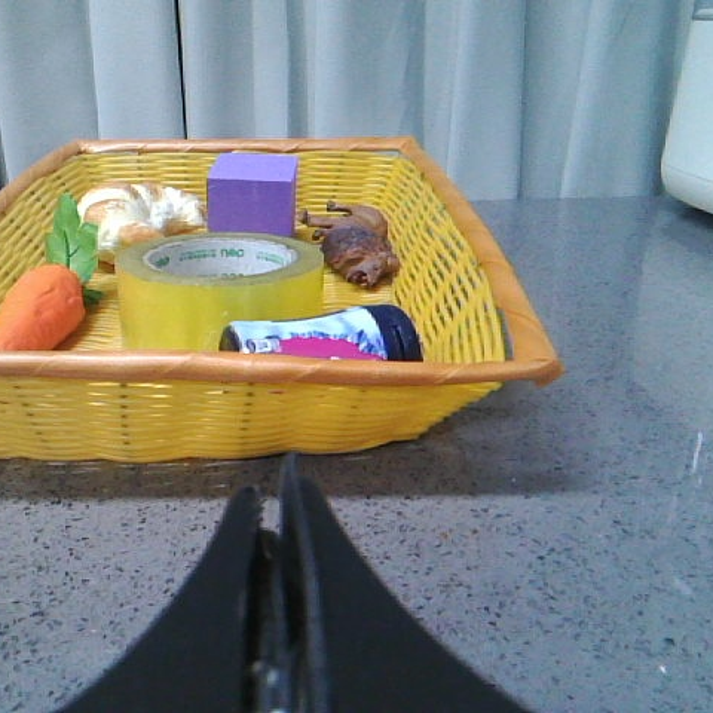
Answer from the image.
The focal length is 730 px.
Query: Would a robot that believes the tape is further right than the carrot in this view be mistaken?
Result: no
Query: After releasing the dark-capped bottle near <327, 336>, which way in the camera image should the wrist move to get to the carrot, right or left?
Result: left
Query: Which way, right or left, should the yellow basket near <165, 400> be pushed, as seen from the camera, to bring it to the middle of the picture?
Result: right
Query: Which way, leftward or rightward in the camera's view, must the tape be slid to knock into the dark-capped bottle near <327, 336>?
Result: rightward
